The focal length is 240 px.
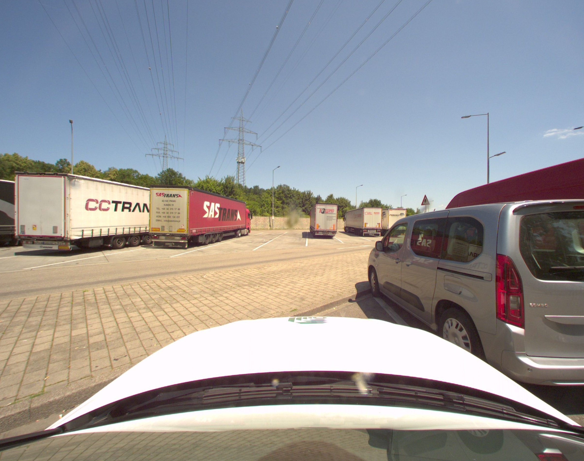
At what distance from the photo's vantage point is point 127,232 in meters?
15.8

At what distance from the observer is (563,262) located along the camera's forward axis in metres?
1.92

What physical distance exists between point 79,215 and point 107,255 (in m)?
2.40

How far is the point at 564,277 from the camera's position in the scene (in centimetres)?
188

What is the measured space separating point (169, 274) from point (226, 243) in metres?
12.8

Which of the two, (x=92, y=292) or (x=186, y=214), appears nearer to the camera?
(x=92, y=292)

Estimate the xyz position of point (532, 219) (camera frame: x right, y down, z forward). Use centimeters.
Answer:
(217, -10, 202)

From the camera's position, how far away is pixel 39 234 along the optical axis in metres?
12.2

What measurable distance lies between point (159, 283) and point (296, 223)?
158 feet

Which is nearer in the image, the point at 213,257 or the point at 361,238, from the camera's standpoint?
the point at 213,257

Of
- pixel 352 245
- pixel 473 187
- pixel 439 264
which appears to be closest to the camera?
pixel 439 264

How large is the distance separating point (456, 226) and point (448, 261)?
42cm

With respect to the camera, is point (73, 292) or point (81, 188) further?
point (81, 188)

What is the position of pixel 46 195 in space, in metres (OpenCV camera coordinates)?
(-11.77, -1.67, 12.02)

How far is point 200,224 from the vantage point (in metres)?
17.1

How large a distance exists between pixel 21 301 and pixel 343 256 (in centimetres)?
951

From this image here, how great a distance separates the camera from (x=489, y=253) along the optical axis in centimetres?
204

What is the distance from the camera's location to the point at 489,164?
2159 cm

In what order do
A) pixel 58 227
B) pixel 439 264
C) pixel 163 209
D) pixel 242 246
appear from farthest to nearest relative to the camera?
pixel 242 246 → pixel 163 209 → pixel 58 227 → pixel 439 264

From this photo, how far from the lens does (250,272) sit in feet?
24.3

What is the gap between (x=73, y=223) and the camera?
12.3 meters

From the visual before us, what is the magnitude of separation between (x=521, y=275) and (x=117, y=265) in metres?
12.0

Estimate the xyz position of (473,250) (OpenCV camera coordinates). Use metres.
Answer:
(1.82, 0.19, 2.27)
